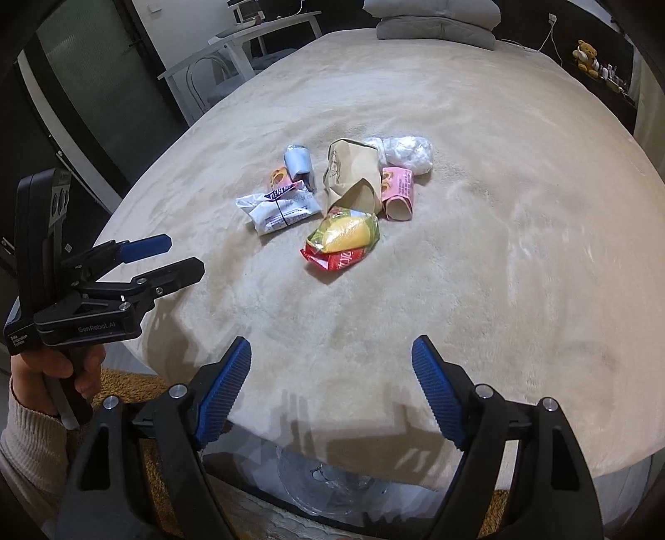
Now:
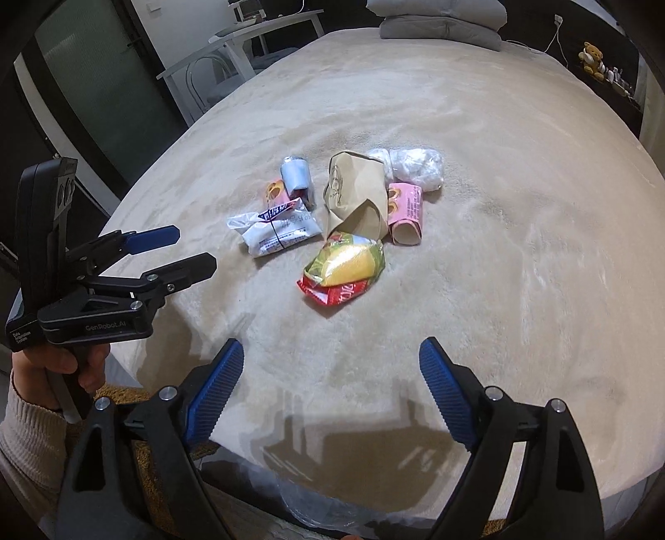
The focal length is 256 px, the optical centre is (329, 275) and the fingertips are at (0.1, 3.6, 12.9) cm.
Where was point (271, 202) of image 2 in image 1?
[275, 186]
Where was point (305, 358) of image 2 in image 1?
[307, 322]
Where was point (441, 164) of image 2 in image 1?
[429, 150]
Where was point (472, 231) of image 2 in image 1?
[460, 208]
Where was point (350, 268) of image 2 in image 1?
[348, 237]
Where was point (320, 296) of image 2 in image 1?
[321, 263]
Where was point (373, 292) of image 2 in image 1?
[369, 260]
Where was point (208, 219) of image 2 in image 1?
[215, 204]
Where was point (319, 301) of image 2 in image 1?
[321, 267]
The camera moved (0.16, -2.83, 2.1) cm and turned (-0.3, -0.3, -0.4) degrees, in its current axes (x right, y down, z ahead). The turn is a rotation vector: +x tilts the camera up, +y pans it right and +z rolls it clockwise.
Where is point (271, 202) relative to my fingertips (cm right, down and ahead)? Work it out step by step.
Same point in image 1: (275, 186)
Lens distortion: too large to triangulate
Estimated depth ≈ 27.3 cm
Right of the camera ≈ -6.4 cm
Down from the camera ≈ -8.2 cm
From the fingertips = (right, down, depth) - fingertips = (-6.4, -8.2, 27.3) - (0.1, 3.6, 12.9) = (-6.5, -11.8, 14.4) cm
Would closing now pinch that exact spot? no
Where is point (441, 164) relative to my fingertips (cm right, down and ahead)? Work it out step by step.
Same point in image 1: (429, 150)
Lens distortion: too large to triangulate
Estimated depth ≈ 22.9 cm
Right of the camera ≈ 11.6 cm
Down from the camera ≈ -11.5 cm
From the fingertips = (right, down, depth) - fingertips = (11.6, -11.5, 22.9) - (0.1, 3.6, 12.9) = (11.5, -15.1, 10.0) cm
Would closing now pinch that exact spot? no
